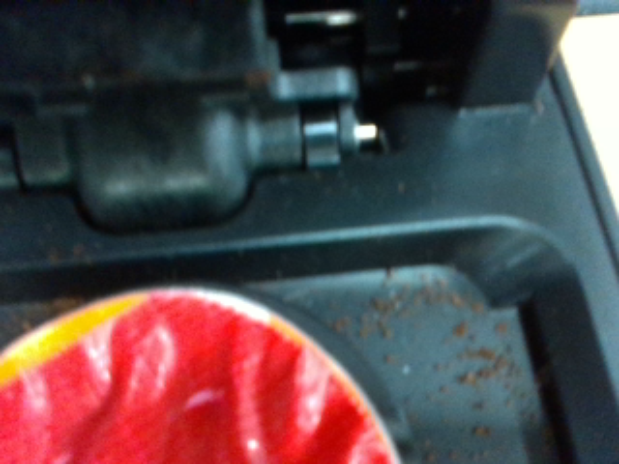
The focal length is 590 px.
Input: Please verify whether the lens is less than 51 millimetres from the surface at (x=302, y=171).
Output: No.
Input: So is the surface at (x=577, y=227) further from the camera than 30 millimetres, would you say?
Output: Yes.
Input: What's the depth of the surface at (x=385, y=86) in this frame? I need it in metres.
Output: From the viewpoint of this photo, the surface at (x=385, y=86) is 0.097 metres away.
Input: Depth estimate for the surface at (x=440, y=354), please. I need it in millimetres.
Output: The depth of the surface at (x=440, y=354) is 80 millimetres.
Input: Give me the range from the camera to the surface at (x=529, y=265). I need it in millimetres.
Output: The depth of the surface at (x=529, y=265) is 79 millimetres.
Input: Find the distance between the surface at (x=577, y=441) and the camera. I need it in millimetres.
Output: The distance from the camera to the surface at (x=577, y=441) is 71 millimetres.
